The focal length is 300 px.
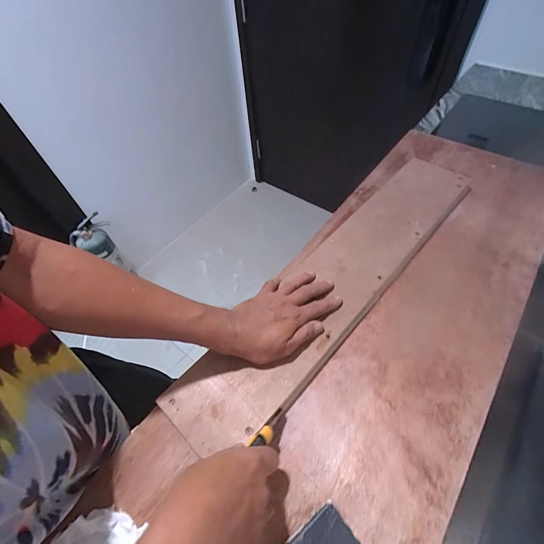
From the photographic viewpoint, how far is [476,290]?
46.0cm

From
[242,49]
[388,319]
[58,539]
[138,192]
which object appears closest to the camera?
[58,539]

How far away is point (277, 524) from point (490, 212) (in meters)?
0.610

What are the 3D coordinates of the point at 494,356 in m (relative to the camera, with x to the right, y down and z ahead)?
(0.297, 0.113, 0.398)

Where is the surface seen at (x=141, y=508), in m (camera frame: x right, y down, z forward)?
(-0.142, 0.257, 0.325)

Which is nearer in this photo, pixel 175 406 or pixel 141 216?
pixel 175 406

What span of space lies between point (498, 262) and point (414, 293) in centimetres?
15.4

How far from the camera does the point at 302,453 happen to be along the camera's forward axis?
13.61 inches

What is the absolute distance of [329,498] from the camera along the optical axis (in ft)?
1.050

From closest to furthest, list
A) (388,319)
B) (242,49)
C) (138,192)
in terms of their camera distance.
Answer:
1. (388,319)
2. (242,49)
3. (138,192)

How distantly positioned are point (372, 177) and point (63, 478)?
647 millimetres

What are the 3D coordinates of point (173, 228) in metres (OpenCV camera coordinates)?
(-0.677, -0.303, 2.061)

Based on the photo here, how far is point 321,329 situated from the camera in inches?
16.19

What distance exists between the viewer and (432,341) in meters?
0.418

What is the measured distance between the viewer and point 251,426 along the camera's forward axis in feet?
1.144

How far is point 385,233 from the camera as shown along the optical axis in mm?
511

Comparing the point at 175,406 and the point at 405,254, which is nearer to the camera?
the point at 175,406

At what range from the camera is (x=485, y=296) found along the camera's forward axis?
45.2cm

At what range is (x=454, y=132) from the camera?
2.901 feet

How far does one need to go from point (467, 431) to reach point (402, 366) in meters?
0.096

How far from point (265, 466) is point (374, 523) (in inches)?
5.25

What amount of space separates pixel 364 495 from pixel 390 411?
0.313 feet

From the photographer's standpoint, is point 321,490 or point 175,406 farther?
point 175,406
